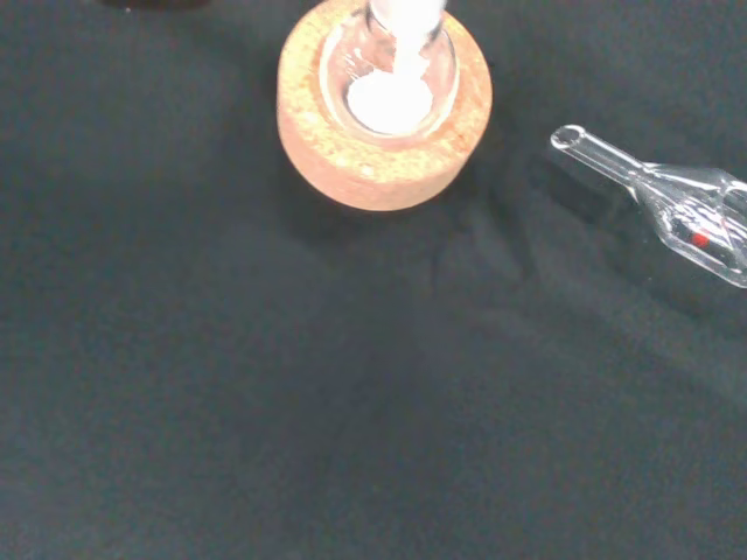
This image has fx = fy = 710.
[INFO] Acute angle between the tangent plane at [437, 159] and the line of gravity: 86 deg
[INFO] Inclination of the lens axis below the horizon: 72 deg
